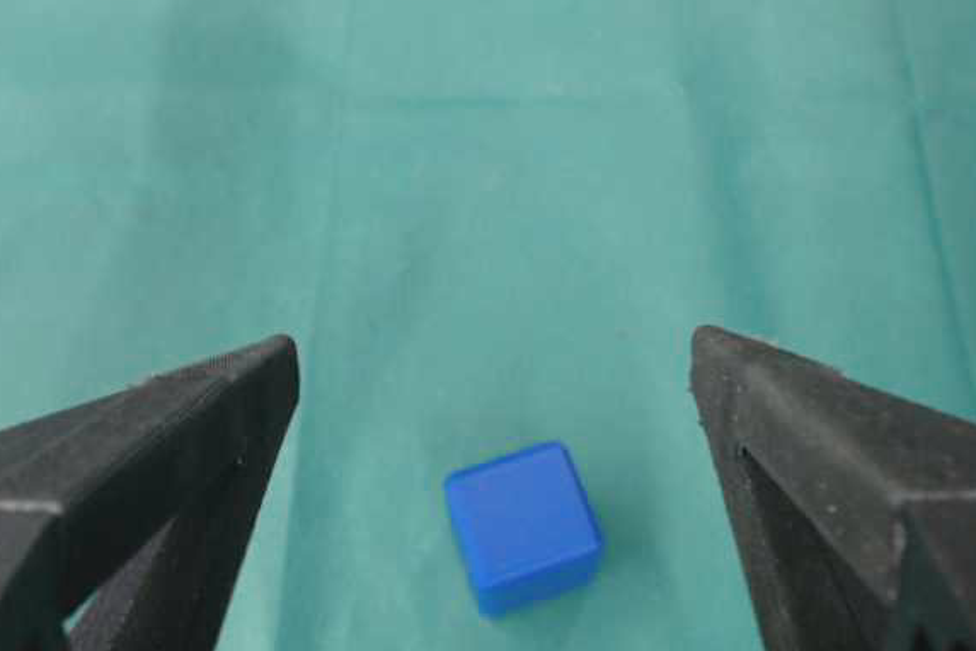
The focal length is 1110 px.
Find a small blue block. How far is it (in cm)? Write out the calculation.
Location: (527, 529)
Opposite edges: (460, 549), (588, 506)
Size in the image = √((588 - 460)² + (549 - 506)²) = 135 px
Physical size ≈ 4.2 cm
Distance from the camera = focal length × physical size / size in the image = 1110 × 4.2 / 135 = 34.5 cm
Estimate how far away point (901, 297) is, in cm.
42.7
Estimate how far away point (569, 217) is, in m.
0.447
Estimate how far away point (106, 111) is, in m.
0.465
